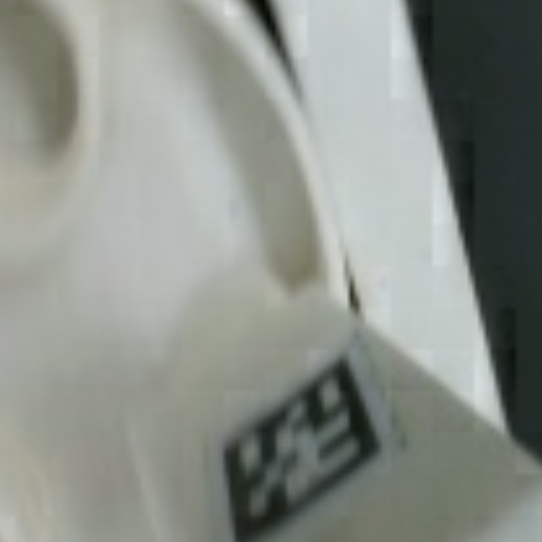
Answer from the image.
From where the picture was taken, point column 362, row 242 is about 15 centimetres away.
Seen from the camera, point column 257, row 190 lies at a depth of 17 centimetres.
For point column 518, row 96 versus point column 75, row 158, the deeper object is point column 518, row 96.
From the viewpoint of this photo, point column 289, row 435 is 12 centimetres away.
